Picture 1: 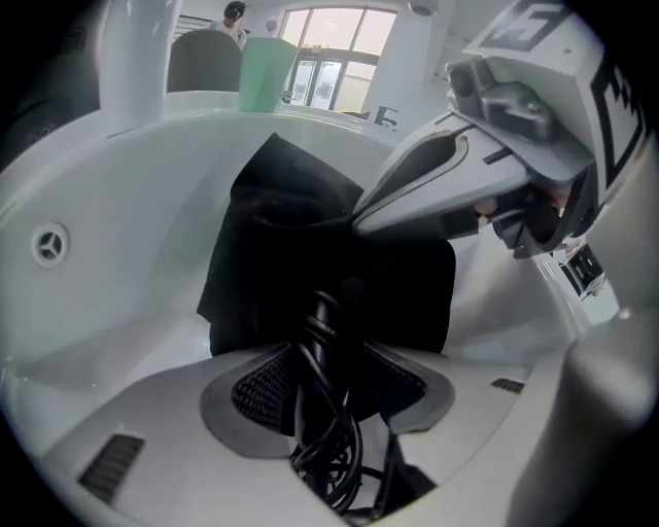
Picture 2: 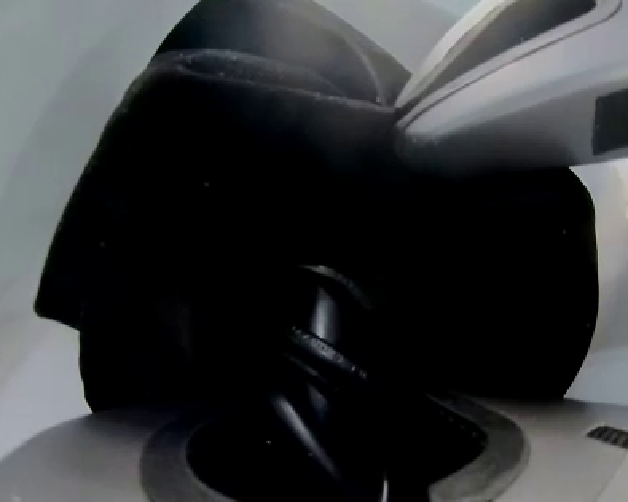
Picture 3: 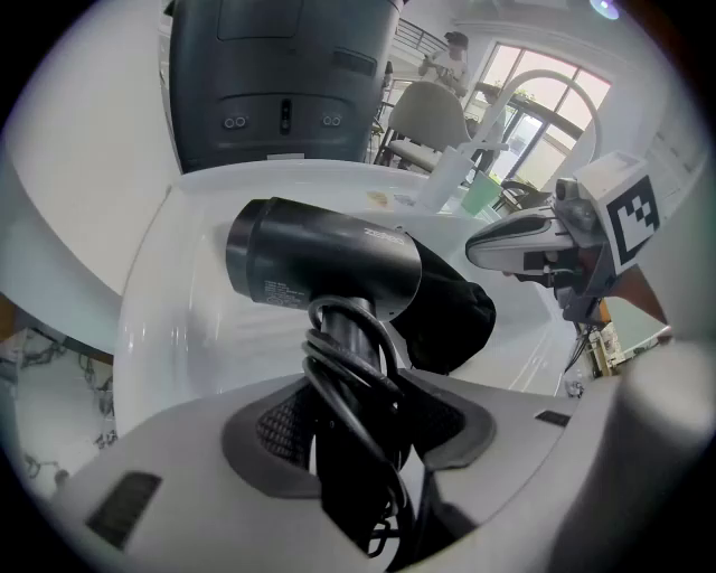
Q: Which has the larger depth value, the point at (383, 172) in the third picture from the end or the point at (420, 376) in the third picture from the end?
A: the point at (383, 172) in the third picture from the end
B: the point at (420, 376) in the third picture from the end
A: A
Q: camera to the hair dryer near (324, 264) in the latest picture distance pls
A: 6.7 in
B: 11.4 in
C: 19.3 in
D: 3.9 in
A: D
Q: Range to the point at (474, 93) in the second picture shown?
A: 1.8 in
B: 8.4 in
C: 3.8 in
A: A
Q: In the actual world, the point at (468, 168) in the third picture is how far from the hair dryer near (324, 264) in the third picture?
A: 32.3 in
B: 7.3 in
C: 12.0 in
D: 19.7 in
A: C
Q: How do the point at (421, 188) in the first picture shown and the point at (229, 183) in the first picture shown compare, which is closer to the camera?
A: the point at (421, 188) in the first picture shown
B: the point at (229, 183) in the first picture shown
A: A
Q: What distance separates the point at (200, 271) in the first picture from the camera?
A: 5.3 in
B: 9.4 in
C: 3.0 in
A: A
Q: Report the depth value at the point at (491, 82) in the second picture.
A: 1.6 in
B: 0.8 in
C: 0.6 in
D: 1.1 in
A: A
